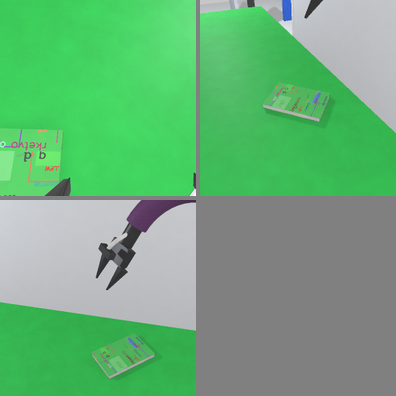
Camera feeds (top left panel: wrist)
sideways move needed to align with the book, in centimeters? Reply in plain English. Roughly 16.6 cm to the left.
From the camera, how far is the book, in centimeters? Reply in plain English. 34.2 cm, roughly.
